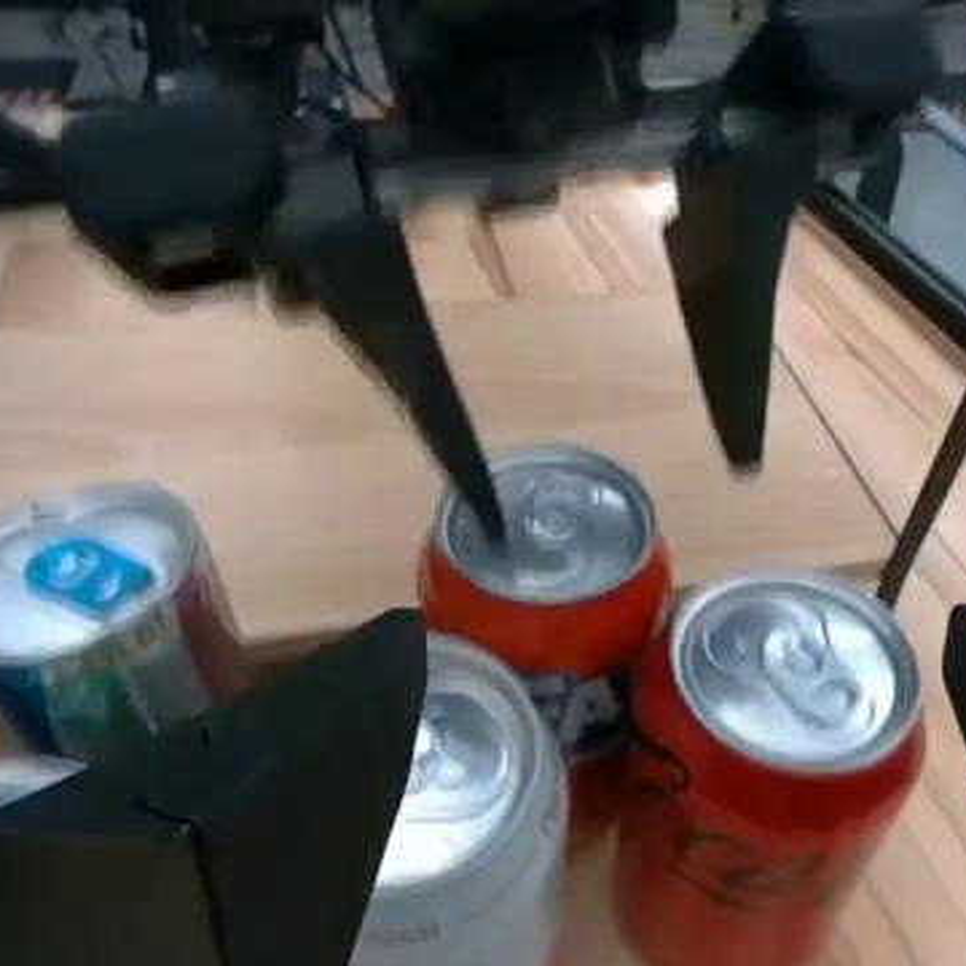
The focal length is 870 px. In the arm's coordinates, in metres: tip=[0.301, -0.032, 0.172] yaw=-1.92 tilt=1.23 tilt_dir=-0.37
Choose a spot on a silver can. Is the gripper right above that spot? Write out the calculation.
Silver can: at (73, 599)
Spot straight below the gripper: below the picture
Offset right in the picture ≈ -0.112 m
Offset up in the picture ≈ 0.041 m
Picture right, in the arm's axes = (cos(yaw), sin(yaw)) = (cos(-1.92), sin(-1.92)) = (-0.342, -0.940)
Picture up, in the arm's axes = (-sin(yaw), cos(yaw)) = (0.940, -0.342)
Move = offset right × picture right + offset up × picture up = -0.112 × (-0.342, -0.940) + 0.041 × (0.940, -0.342) = (0.077, 0.091) m
Goal = tip + move = (0.301, -0.032) + (0.077, 0.091) = (0.378, 0.059) m
Distance to move = √(0.077² + 0.091²) = 0.119 m
Lined up (within 0.02 m)? 0.119 ≥ 0.02, so no
